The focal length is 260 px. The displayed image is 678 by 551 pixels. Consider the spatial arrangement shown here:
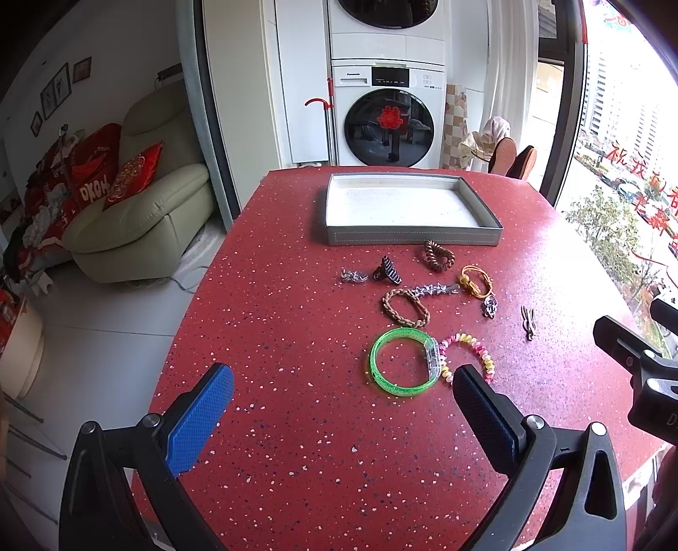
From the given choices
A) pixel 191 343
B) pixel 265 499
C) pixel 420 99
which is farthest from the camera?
pixel 420 99

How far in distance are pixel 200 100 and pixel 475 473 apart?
1402mm

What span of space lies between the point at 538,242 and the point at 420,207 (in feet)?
0.805

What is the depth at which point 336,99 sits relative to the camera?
3.533 feet

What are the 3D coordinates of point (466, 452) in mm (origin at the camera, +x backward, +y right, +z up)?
(-186, 114, -149)

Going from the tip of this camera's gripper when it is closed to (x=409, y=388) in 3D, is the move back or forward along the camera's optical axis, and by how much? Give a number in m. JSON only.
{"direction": "forward", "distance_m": 0.107}

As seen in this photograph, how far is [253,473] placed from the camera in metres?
0.185

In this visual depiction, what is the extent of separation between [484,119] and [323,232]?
1.393 m

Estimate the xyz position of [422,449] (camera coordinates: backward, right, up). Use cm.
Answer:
(-19.4, 7.2, -14.3)

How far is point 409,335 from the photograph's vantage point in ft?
0.887

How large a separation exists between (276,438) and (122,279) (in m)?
1.379

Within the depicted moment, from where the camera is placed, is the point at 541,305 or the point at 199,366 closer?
the point at 199,366

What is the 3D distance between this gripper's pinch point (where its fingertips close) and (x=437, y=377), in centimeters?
14.2

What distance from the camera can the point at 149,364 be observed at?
84.8 centimetres

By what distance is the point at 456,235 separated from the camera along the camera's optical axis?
36.8 cm

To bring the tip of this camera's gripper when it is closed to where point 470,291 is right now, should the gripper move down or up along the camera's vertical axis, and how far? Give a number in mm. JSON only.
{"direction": "up", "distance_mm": 33}

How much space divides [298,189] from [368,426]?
0.491 meters

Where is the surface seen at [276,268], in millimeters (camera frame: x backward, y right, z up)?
(-368, -94, 31)

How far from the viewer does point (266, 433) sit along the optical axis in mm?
212

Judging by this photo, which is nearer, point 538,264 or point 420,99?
point 538,264

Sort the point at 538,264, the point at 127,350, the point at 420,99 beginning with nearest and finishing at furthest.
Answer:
the point at 538,264 < the point at 127,350 < the point at 420,99

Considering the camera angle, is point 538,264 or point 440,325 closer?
point 440,325

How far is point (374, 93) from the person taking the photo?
104.5 centimetres

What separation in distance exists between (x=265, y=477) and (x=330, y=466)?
0.201 ft

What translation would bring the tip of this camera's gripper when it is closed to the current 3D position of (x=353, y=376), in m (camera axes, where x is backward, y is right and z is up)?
(-0.121, 0.012, -0.051)

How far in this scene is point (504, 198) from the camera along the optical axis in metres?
0.503

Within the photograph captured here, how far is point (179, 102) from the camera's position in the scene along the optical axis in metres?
0.940
